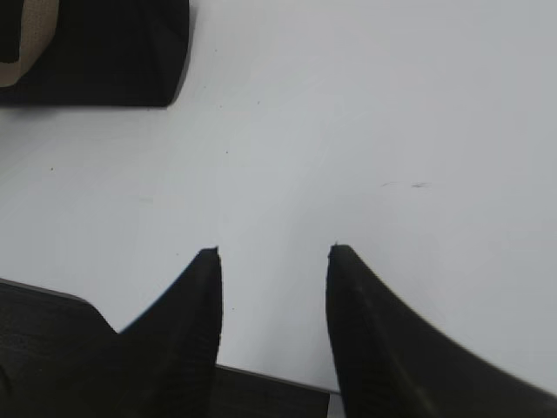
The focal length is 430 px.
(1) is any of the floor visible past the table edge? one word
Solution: Yes
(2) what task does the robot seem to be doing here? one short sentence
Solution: It's not clear from this frame, since the gripper is just open over a mostly bare surface with nothing between its fingers.
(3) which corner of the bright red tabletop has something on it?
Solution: The tabletop is white, not red, and there's a black object at its top left corner.
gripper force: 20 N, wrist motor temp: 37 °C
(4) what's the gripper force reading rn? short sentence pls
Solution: The gripper force reads 20 N.
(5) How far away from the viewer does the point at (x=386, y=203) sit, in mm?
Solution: 360
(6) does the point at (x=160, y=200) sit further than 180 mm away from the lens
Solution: yes
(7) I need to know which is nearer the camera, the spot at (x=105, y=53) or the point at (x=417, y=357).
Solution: point at (x=417, y=357)
